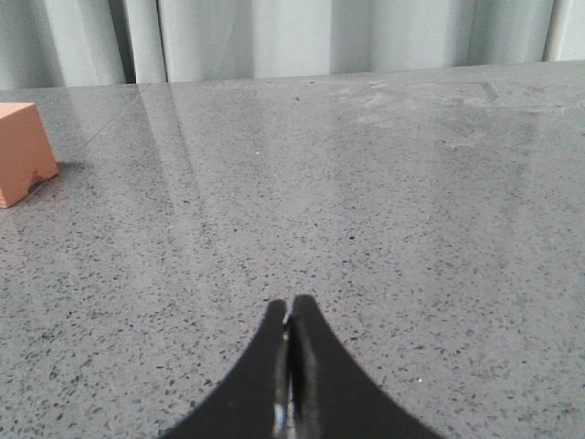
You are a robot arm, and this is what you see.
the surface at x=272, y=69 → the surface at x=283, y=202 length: 38.0 centimetres
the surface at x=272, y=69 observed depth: 64.5 centimetres
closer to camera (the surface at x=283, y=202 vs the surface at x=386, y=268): the surface at x=386, y=268
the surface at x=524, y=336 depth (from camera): 20.0 centimetres
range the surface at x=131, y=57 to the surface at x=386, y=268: 53.7 centimetres
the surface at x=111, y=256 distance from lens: 27.1 centimetres
